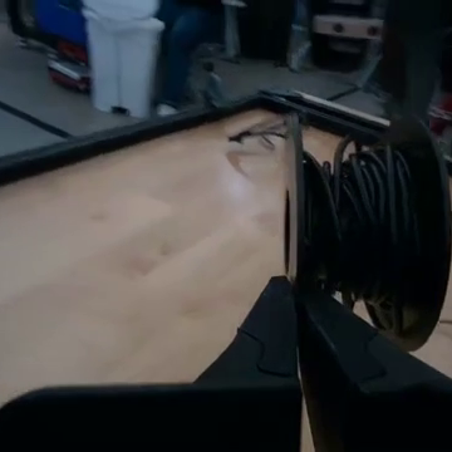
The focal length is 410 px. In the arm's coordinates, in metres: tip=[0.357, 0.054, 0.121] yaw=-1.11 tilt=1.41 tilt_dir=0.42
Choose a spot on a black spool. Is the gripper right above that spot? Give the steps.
Black spool: pixel (368, 219)
Spot straight below the gripper: (298, 300)
Gap right in the image ~ 0.016 m
Gap up in the image ~ 0.017 m
Image right, in the arm's axes = (cos(yaw), sin(yaw)) = (cos(-1.11), sin(-1.11)) = (0.445, -0.896)
Image up, in the arm's axes = (-sin(yaw), cos(yaw)) = (0.896, 0.445)
Move = gap right * image right + gap up * image up = 0.016 * (0.445, -0.896) + 0.017 * (0.896, 0.445) = (0.022, -0.007) m
Target = tip + move = (0.357, 0.054) + (0.022, -0.007) = (0.379, 0.047) m
Length of the move = sqrt(0.022**2 + (-0.007)**2) = 0.023 m
Lined up (within 0.02 m)? 0.023 >= 0.02, so no
